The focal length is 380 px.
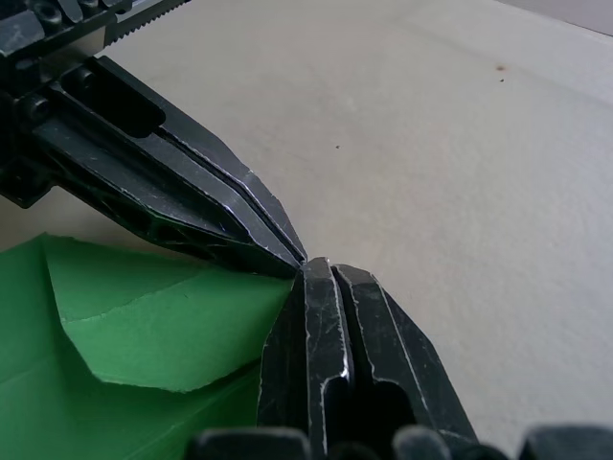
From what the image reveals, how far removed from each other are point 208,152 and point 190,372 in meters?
0.054

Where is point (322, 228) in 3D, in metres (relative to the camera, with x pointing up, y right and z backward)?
(0.000, 0.005, -0.117)

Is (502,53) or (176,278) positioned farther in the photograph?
(502,53)

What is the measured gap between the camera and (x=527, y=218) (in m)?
0.115

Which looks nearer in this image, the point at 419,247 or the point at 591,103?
the point at 419,247

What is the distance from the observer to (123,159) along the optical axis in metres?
0.089

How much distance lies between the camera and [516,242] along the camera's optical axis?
11.0 centimetres

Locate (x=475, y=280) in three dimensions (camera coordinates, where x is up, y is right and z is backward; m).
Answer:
(-0.015, 0.048, -0.104)

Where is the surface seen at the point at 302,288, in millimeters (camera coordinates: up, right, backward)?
(-13, -1, -80)

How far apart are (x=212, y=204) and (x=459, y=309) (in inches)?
2.76

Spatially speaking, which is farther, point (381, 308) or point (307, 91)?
point (307, 91)

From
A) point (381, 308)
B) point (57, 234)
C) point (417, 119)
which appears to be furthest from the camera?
point (417, 119)

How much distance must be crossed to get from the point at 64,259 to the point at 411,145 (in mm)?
119

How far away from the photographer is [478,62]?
0.163m

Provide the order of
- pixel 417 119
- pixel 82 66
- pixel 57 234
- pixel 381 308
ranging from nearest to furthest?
pixel 381 308, pixel 82 66, pixel 57 234, pixel 417 119

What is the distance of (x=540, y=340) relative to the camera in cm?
9.4

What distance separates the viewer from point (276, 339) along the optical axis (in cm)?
6.9

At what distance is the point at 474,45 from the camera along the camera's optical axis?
0.171 metres

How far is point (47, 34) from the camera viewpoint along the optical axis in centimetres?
7.9

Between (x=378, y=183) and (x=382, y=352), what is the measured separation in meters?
0.074

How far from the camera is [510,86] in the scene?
152 mm

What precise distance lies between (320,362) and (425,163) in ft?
0.301

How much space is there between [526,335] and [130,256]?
0.363 feet
